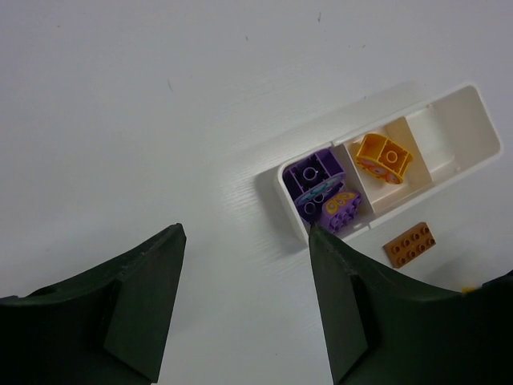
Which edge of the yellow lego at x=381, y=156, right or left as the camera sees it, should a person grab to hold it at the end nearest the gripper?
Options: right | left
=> left
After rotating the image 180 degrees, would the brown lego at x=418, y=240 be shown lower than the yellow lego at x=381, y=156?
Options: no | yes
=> no
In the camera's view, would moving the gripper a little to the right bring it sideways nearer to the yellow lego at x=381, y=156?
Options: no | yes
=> yes
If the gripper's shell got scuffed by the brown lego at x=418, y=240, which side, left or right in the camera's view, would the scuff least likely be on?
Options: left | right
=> left
